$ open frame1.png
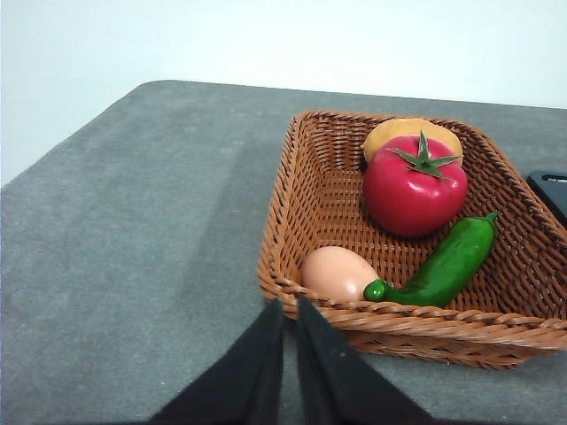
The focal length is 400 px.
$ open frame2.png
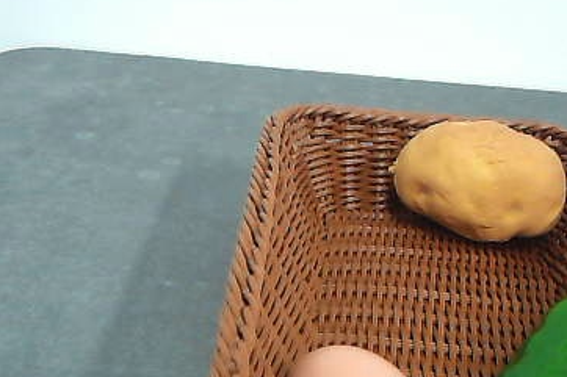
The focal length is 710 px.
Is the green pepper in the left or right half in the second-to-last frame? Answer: right
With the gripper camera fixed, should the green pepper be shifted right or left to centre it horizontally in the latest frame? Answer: left
